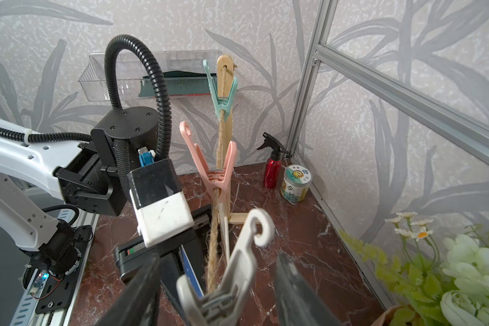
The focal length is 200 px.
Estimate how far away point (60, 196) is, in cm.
24.6
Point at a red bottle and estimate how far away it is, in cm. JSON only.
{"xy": [271, 142], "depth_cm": 63.1}
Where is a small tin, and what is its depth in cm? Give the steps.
Position in the image: (298, 177)
Endpoints: (288, 200), (301, 166)
Apparent size = sqrt((301 - 288)**2 + (200 - 166)**2) = 36 px
Real size ~ 11.4 cm
Distance = focal length * real size / apparent size = 200 * 11.4 / 36 = 63.3 cm
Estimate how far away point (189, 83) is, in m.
0.55
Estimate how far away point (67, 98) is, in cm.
60.2
